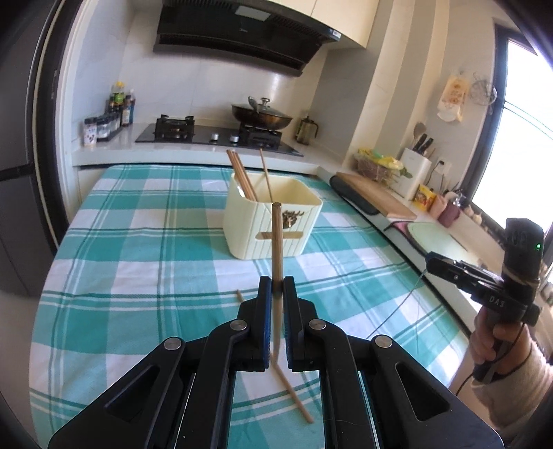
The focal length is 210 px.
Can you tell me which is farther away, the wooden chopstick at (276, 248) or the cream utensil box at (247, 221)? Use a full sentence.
Of the two, the wooden chopstick at (276, 248) and the cream utensil box at (247, 221), the farther is the cream utensil box.

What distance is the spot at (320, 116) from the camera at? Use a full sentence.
Along the camera's viewing axis, the spot at (320, 116) is 121.7 centimetres out.

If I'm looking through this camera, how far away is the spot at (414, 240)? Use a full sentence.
The z-distance from the camera to the spot at (414, 240) is 51.8 centimetres.

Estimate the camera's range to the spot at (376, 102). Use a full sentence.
The depth at the spot at (376, 102) is 91.0 centimetres.

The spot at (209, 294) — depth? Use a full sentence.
From where the picture was taken, the spot at (209, 294) is about 31.3 centimetres away.

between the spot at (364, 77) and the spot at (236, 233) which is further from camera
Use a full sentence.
Of the spot at (364, 77) and the spot at (236, 233), the one with the larger depth is the spot at (364, 77).

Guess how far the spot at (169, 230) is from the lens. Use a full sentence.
The distance between the lens and the spot at (169, 230) is 40.4 centimetres.

